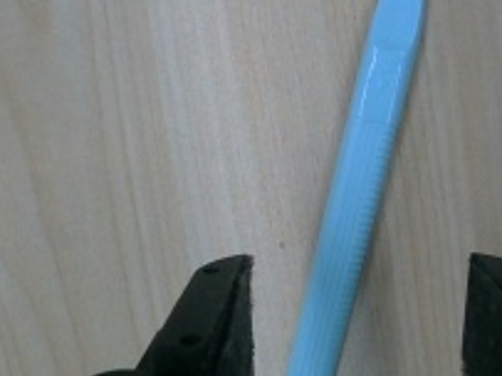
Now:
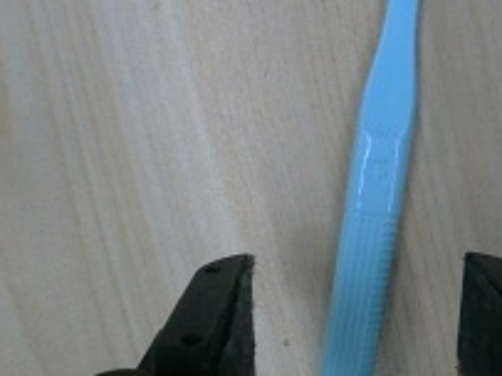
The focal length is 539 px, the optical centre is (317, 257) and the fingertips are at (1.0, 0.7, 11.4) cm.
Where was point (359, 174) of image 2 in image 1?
[364, 83]
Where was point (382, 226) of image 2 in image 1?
[380, 133]
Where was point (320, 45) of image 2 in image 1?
out of view
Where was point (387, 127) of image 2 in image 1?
[393, 41]
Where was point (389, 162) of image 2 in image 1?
[392, 73]
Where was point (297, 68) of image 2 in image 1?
out of view
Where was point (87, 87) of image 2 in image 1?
out of view
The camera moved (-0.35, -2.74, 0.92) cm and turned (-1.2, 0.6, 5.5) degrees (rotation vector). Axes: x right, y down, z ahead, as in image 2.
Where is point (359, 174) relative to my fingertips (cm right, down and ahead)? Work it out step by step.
In image 1: (364, 83)
Lens distortion: small
Without the rotation = (364, 83) rotated by (1.2, -0.6, -5.5) degrees = (341, 67)
Shift in y = 67 - 174 = -107 px
Pixels from centre = 67 - 257 = -190 px
Depth = (focal length * move down - pixels from centre * move ahead) / shift = (539 * (-2.74) - (-190) * 0.92) / (-107) = (-1476.86 - (-174.8)) / (-107) = -1302.06 / (-107) = 12.2 cm
Right of the camera = (x - centre x) * depth / focal length = (359 - 317) * 12.2 / 539 = 1.0 cm
Down from the camera = (y - centre y) * depth / focal length = (174 - 257) * 12.2 / 539 = -1.9 cm
Offset = (right, down, depth) - fingertips = (1.0, -1.9, 12.2) - (1.0, 0.7, 11.4) = (0.0, -2.6, 0.8) cm
If I closed now, would that point be between the fingertips? no
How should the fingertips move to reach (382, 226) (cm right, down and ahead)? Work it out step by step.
In image 1: (380, 133)
Lens distortion: small
Without the rotation = (380, 133) rotated by (1.2, -0.6, -5.5) degrees = (362, 116)
Shift in y = 116 - 226 = -110 px
Pixels from centre = 116 - 257 = -141 px
Depth = (focal length * move down - pixels from centre * move ahead) / shift = (539 * (-2.74) - (-141) * 0.92) / (-110) = (-1476.86 - (-129.72)) / (-110) = -1347.14 / (-110) = 12.2 cm
Right of the camera = (x - centre x) * depth / focal length = (382 - 317) * 12.2 / 539 = 1.5 cm
Down from the camera = (y - centre y) * depth / focal length = (226 - 257) * 12.2 / 539 = -0.7 cm
Offset = (right, down, depth) - fingertips = (1.5, -0.7, 12.2) - (1.0, 0.7, 11.4) = (0.5, -1.4, 0.8) cm
If I closed now, would that point be between the fingertips? maybe
